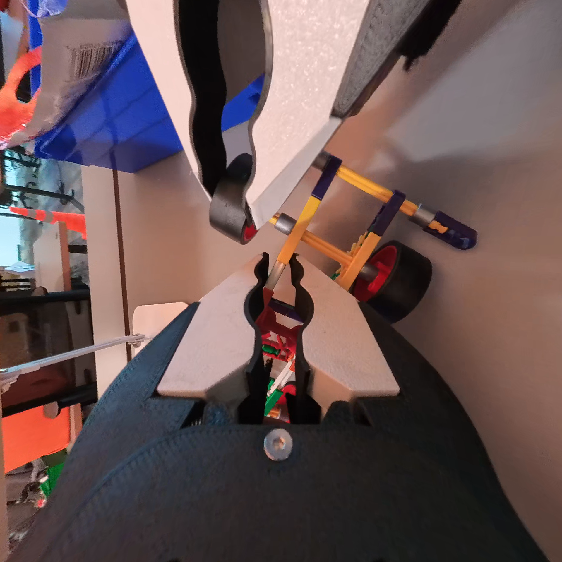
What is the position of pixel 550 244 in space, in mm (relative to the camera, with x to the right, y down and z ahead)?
(125, -17, 110)

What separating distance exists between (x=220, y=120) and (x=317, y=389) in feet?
0.33

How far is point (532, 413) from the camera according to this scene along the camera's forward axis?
0.378 feet

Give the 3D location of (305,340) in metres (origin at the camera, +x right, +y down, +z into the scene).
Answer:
(0.008, 0.020, 0.078)

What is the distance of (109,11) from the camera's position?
117 millimetres

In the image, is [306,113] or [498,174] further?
[498,174]

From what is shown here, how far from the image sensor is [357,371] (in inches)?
2.68

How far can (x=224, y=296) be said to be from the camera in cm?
9.8

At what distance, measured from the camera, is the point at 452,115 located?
0.422ft

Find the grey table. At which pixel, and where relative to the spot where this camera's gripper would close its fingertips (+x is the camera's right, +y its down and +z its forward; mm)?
(486, 152), offset (106, -51, -30)

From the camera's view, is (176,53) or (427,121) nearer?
(176,53)

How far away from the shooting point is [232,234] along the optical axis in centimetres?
11.0

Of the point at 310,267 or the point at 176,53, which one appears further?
the point at 310,267

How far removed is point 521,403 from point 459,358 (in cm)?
3.0

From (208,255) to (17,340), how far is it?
120.2cm

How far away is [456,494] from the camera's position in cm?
4.3

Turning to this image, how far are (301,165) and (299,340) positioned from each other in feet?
0.19

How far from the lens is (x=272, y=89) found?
6.2 cm

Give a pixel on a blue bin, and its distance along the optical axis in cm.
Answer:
[115,121], 20.6 cm
